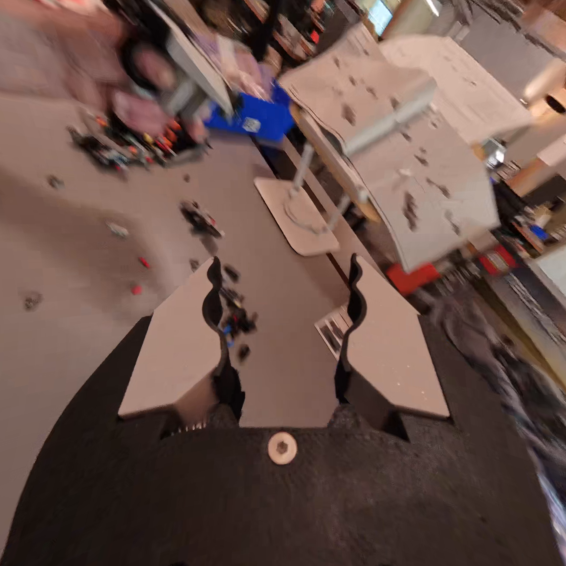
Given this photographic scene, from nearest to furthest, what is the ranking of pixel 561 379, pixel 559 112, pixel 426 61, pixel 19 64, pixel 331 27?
pixel 19 64 < pixel 561 379 < pixel 426 61 < pixel 331 27 < pixel 559 112

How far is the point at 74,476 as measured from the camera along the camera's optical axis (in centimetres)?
4.9

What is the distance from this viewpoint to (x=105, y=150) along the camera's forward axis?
0.386 m

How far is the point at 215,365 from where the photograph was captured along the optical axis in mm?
71

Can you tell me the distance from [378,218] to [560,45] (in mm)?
7280

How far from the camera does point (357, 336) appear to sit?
0.263ft

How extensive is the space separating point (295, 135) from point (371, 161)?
1.277 metres

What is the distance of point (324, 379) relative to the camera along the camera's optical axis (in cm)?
39.4

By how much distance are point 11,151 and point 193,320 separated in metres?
0.449

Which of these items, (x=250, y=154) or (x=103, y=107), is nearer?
(x=103, y=107)

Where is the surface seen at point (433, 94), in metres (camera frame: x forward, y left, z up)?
(0.450, -0.283, 0.352)

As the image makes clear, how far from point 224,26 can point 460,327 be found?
5195mm

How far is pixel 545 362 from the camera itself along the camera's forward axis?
372 millimetres

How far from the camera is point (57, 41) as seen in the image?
0.719 feet

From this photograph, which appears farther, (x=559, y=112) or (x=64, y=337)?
(x=559, y=112)

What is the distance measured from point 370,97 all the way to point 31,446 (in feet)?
2.101

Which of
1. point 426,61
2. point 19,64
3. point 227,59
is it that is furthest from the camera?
point 227,59

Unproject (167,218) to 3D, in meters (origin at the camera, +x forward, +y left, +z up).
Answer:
(0.400, 0.189, 0.105)

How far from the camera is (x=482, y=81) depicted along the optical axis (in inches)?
19.21

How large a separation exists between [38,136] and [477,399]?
0.559 meters

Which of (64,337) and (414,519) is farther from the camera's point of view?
(64,337)

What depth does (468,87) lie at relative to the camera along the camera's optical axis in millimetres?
471

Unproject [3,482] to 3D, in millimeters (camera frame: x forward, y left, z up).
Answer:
(194, 218, -156)
